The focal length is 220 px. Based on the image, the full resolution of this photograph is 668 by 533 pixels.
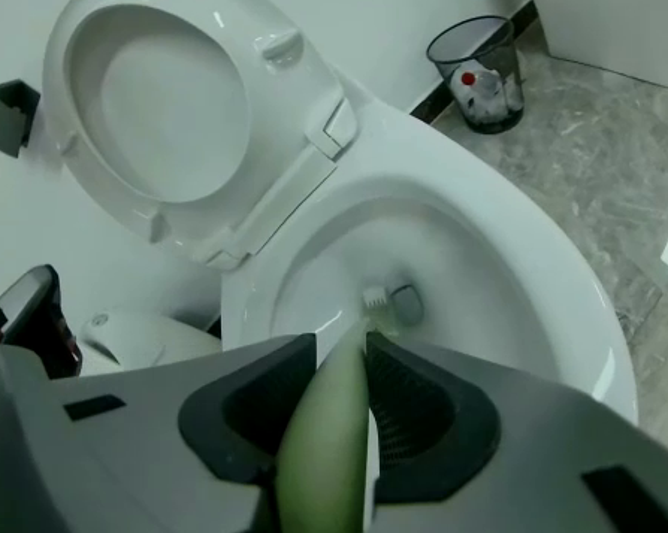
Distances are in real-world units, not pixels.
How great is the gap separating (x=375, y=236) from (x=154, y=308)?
3.172ft

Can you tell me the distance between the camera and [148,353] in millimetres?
511

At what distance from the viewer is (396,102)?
57.5 cm

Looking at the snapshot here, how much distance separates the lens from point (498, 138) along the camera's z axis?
1.597 ft

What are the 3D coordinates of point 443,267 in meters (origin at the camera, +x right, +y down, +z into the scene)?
(0.155, 0.006, 0.305)

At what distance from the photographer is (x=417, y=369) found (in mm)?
75

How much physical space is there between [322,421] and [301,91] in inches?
11.36

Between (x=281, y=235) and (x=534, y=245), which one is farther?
(x=281, y=235)

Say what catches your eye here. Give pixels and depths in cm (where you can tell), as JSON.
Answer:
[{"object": "brush handle", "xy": [328, 472]}, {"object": "bowl", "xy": [519, 278], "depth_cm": 11.2}, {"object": "black bin", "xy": [477, 70], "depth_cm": 34.7}]

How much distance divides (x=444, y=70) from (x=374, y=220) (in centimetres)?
47.3

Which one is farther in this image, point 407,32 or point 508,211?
point 407,32

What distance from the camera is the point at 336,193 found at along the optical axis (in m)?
0.258

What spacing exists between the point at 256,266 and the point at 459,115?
30.77 inches

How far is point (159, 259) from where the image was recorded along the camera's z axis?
69.0 centimetres

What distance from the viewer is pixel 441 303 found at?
33.3 cm

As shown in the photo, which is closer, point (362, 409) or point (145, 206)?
point (362, 409)

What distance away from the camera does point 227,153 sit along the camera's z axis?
0.256m

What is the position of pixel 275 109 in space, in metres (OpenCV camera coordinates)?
(-0.068, -0.173, 0.211)
